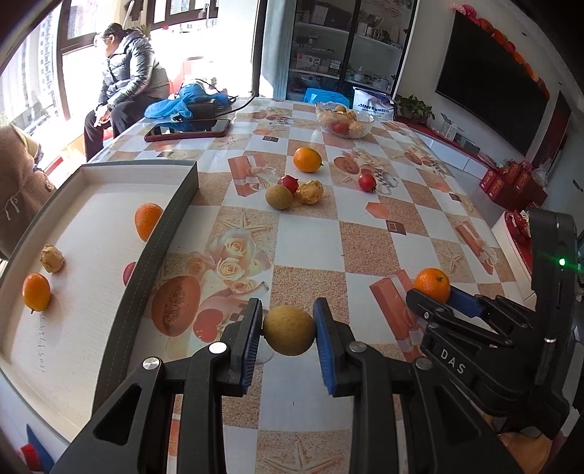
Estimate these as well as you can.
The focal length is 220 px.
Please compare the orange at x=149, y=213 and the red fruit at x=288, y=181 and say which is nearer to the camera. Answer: The orange
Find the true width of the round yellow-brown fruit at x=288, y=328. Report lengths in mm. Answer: Around 26 millimeters
